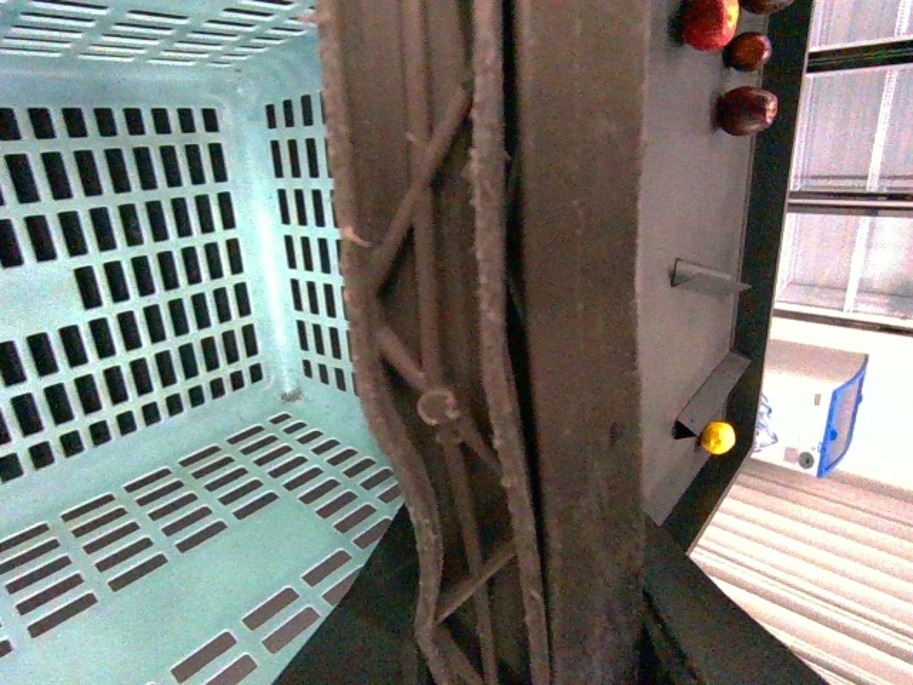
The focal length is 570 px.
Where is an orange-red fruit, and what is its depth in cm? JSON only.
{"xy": [705, 34], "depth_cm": 73.0}
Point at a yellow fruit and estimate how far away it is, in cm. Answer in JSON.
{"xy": [718, 438], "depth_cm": 122.7}
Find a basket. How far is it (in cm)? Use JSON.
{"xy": [201, 493], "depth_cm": 30.3}
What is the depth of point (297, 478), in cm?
31.3
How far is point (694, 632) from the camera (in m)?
0.06
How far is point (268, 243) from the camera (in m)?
0.35
